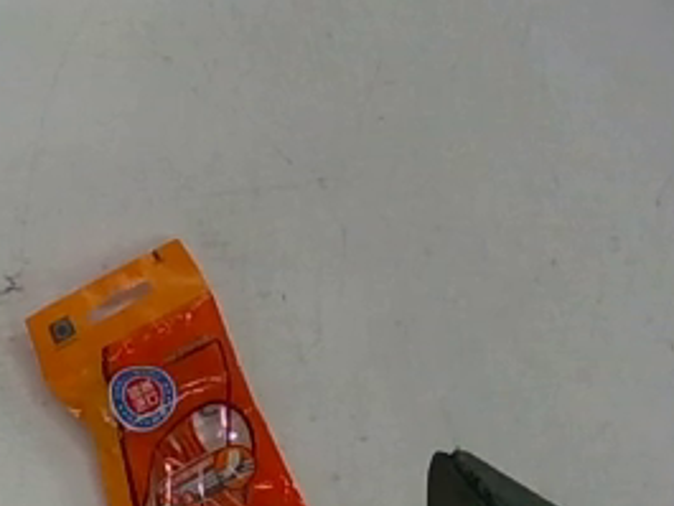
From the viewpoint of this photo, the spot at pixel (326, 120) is forty-three centimetres away.
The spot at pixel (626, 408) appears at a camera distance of forty-six centimetres.
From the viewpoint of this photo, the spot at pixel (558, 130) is forty-eight centimetres away.
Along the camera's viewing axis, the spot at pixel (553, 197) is forty-seven centimetres out.
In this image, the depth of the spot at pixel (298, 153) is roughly forty-two centimetres.
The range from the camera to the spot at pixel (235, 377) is thirty-seven centimetres.
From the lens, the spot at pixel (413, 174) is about forty-four centimetres away.
